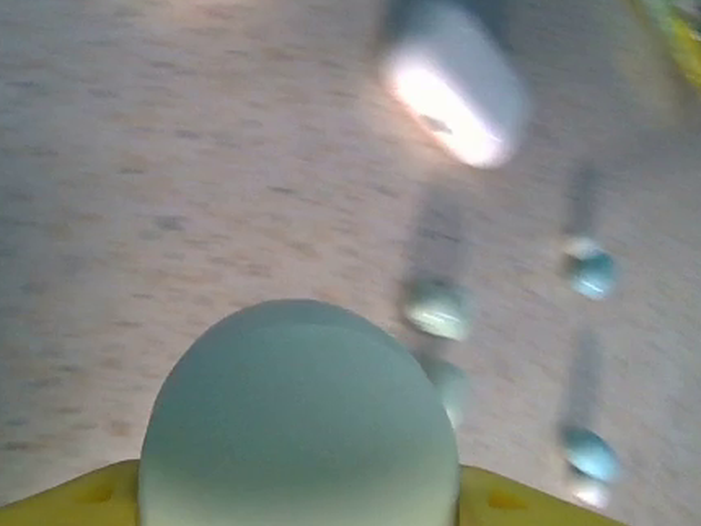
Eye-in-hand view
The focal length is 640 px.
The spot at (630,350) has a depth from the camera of 11.7 inches.
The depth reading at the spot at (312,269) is 7.4 inches.
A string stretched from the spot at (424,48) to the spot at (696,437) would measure 9.5 inches.
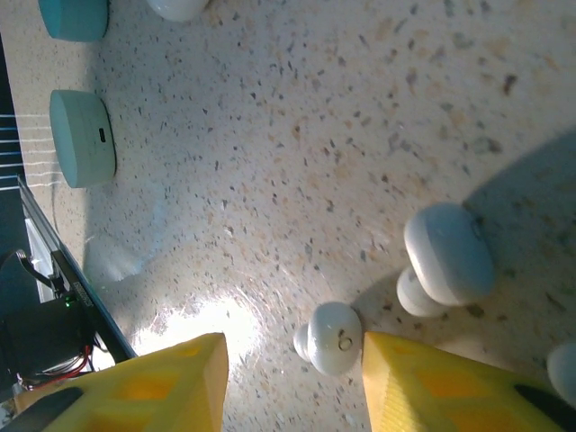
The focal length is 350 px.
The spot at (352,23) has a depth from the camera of 3.4 inches.
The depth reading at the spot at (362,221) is 3.8 inches.
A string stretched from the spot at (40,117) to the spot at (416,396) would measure 16.7 inches.
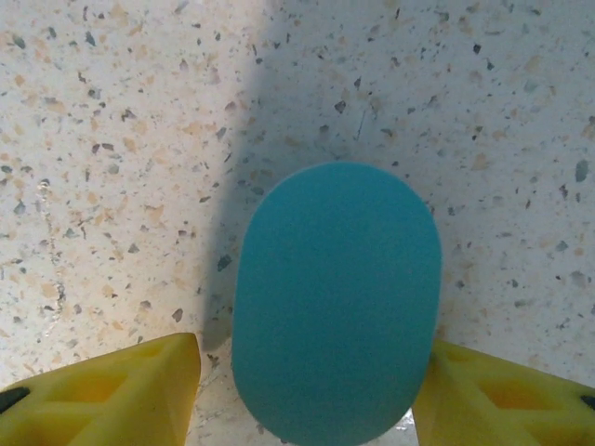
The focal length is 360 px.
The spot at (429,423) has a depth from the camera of 3.1 inches.
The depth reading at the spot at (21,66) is 3.5 inches.
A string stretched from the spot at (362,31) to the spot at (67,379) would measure 3.8 inches.
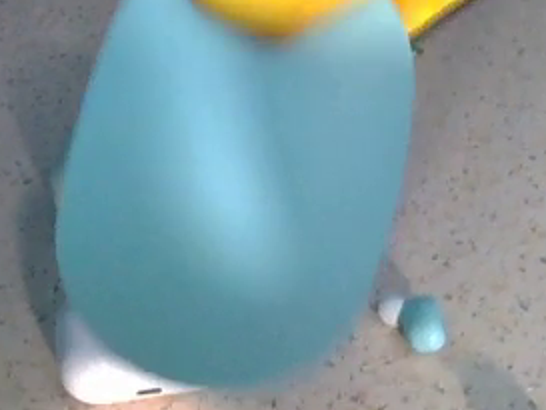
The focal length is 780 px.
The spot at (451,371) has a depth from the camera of 11.2 inches.
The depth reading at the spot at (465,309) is 12.1 inches.
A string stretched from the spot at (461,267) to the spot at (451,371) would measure 2.0 inches.
